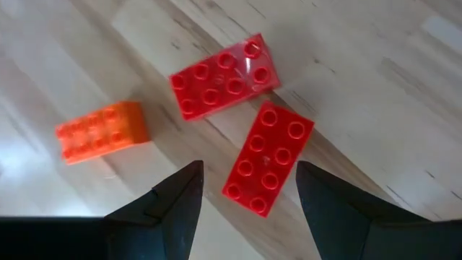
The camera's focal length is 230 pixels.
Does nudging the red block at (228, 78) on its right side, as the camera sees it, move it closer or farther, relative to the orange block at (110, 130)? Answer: Closer
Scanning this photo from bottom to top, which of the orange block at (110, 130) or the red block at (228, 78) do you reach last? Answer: The red block
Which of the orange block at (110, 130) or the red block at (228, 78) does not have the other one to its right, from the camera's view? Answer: The red block
